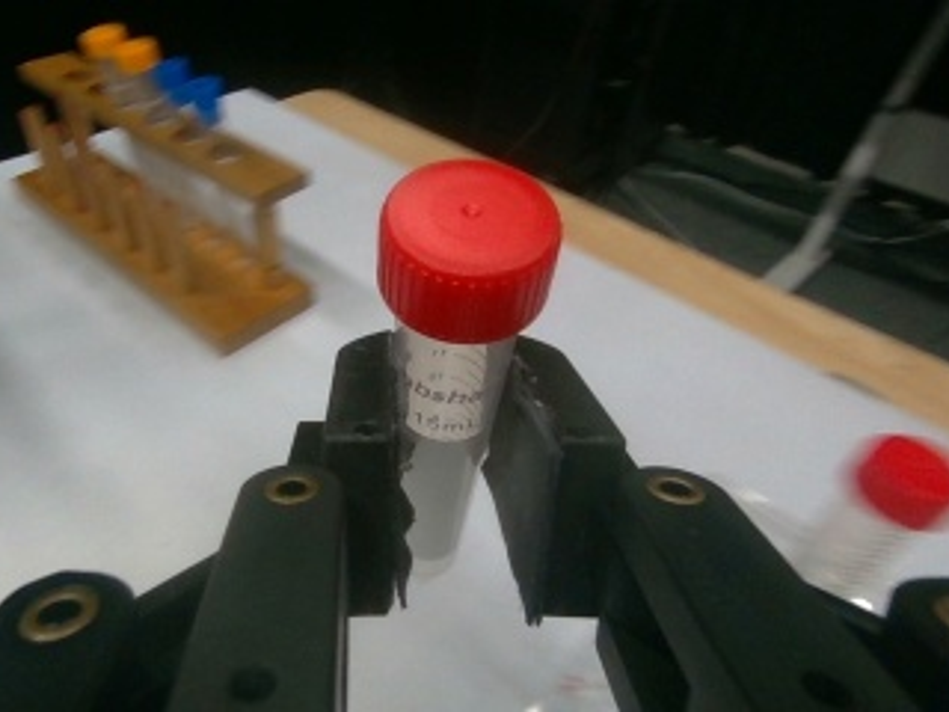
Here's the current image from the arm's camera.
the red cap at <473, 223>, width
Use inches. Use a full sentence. Width-wise, the red cap at <473, 223> comes in at 0.7 in.
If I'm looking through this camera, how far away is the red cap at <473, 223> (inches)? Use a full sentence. Along the camera's viewing axis, the red cap at <473, 223> is 2.5 in out.
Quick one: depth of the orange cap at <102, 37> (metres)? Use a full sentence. The camera sees the orange cap at <102, 37> at a depth of 0.349 m.
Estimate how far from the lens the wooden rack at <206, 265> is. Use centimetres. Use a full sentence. The camera sees the wooden rack at <206, 265> at a depth of 38.1 cm.
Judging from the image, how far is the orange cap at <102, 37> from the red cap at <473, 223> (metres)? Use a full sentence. The distance from the orange cap at <102, 37> to the red cap at <473, 223> is 0.365 m.
